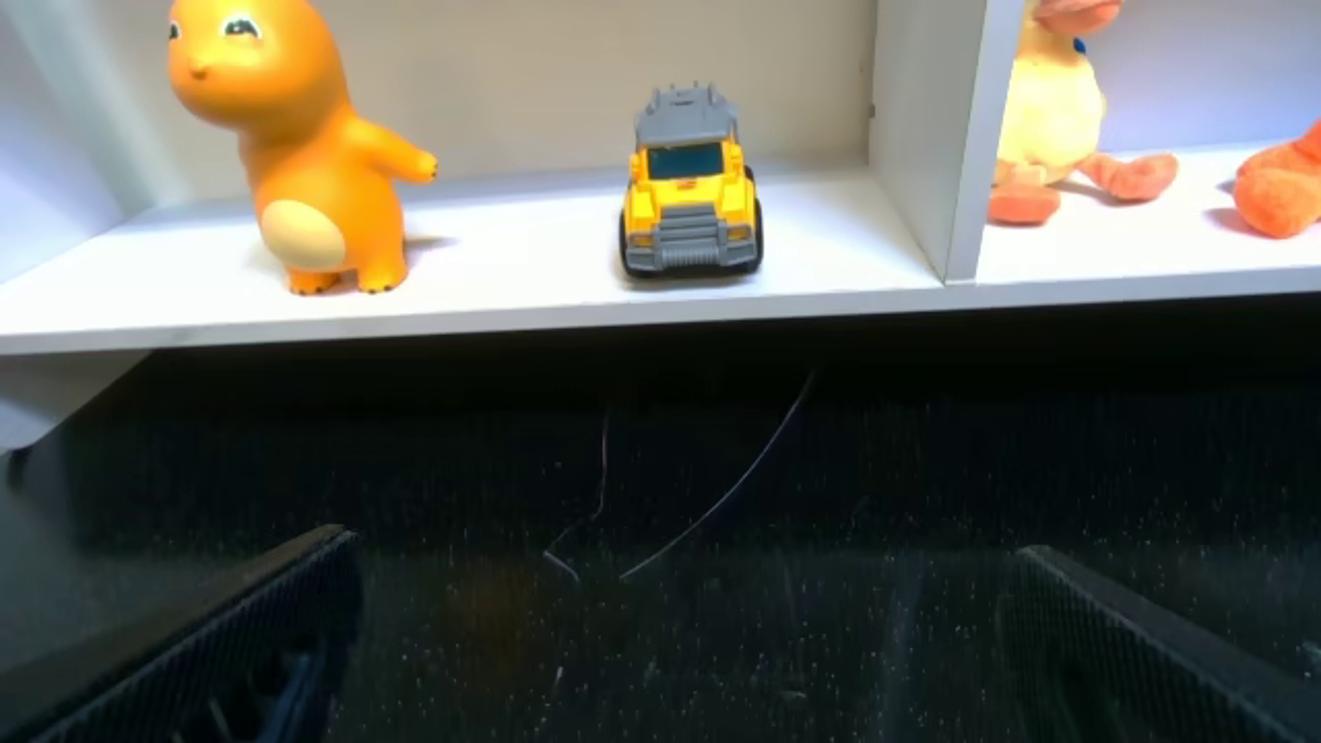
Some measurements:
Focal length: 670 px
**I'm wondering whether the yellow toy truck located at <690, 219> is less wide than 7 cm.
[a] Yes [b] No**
[a] Yes

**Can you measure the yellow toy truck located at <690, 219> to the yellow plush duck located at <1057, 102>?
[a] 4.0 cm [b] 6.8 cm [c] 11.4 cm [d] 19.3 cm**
[d] 19.3 cm

